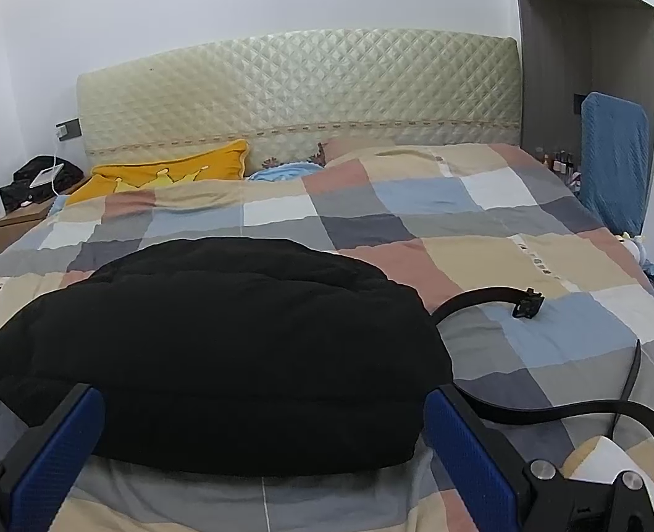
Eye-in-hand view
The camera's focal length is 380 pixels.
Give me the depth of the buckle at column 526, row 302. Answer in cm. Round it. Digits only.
57

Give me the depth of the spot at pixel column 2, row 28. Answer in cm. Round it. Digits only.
104

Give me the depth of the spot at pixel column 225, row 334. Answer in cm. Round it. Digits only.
33

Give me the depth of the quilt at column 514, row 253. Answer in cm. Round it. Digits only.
75

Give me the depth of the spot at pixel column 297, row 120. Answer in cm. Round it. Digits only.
129

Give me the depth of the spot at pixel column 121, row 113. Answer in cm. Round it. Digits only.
124

